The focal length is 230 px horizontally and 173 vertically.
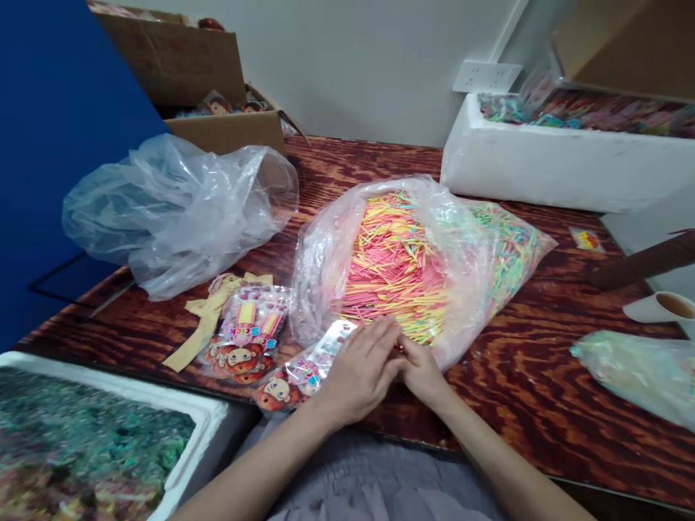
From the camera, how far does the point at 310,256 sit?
44.8cm

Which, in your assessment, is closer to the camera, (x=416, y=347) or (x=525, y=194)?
(x=416, y=347)

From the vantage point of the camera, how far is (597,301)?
488 mm

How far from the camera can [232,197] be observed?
0.331 metres

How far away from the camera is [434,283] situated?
43.8 cm

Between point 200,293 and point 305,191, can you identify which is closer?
point 200,293

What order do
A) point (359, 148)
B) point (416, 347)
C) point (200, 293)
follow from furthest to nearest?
point (359, 148) → point (200, 293) → point (416, 347)

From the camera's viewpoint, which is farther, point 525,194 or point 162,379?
point 525,194

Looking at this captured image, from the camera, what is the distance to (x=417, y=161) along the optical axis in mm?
897

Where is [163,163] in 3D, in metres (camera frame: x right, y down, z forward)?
(-0.284, -0.198, 0.344)

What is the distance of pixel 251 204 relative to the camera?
0.520 metres

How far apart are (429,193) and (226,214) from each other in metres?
0.390

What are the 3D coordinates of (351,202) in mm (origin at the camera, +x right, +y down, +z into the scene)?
(8, -193, 565)

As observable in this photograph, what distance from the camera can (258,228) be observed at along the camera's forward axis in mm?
492

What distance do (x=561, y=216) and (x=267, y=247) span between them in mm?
849

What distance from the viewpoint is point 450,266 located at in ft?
1.317

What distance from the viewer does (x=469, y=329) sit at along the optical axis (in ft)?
1.146

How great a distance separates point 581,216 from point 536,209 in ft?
0.405

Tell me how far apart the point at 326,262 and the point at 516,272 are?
370 mm

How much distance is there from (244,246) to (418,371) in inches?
17.66

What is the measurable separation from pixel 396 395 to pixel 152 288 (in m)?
0.463

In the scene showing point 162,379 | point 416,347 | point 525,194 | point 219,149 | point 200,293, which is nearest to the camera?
point 416,347

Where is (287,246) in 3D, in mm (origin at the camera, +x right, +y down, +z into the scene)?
(-147, -44, 553)
